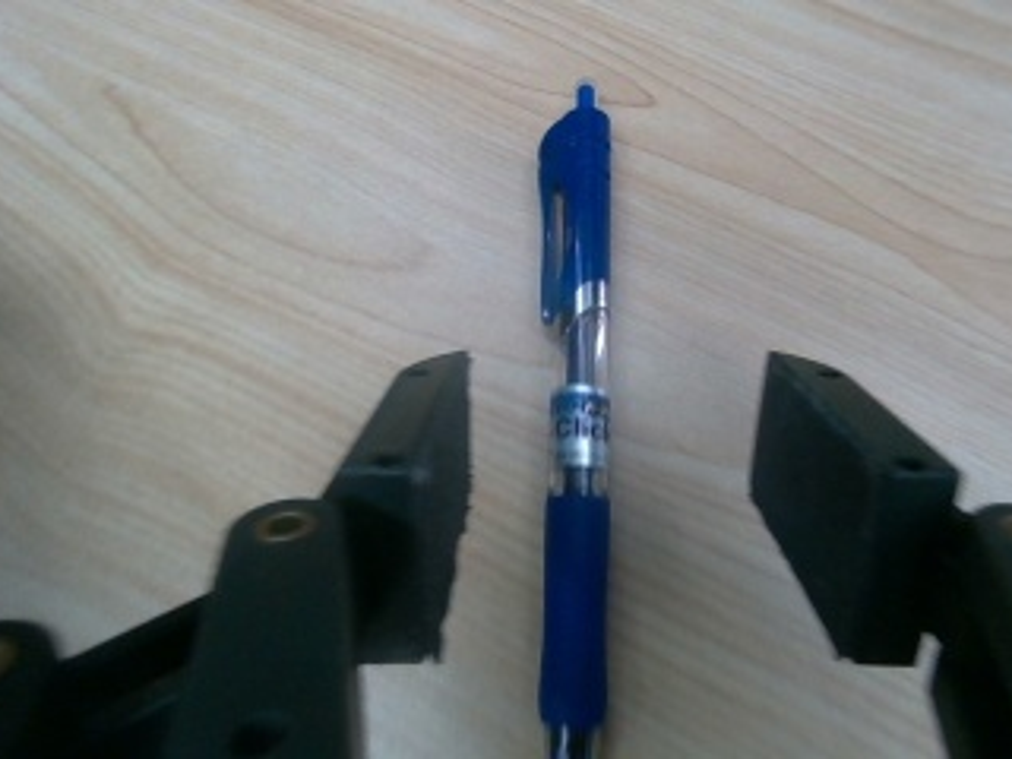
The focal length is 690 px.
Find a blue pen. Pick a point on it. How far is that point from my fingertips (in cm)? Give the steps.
Where the fingertips would meet: pixel (599, 431), depth: about 11.2 cm
Blue pen: pixel (573, 153), depth: about 14.9 cm
Forward = object depth - fingertip depth = 14.9 - 11.2 = 3.7 cm
Right of the fingertips: about -0.3 cm
Down from the fingertips: about -5.8 cm
Distance = sqrt(forward^2 + right^2 + down^2) = sqrt(3.7^2 + (-0.3)^2 + (-5.8)^2) = 6.9 cm
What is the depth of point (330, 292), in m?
0.15
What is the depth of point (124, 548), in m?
0.13
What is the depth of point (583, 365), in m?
0.13
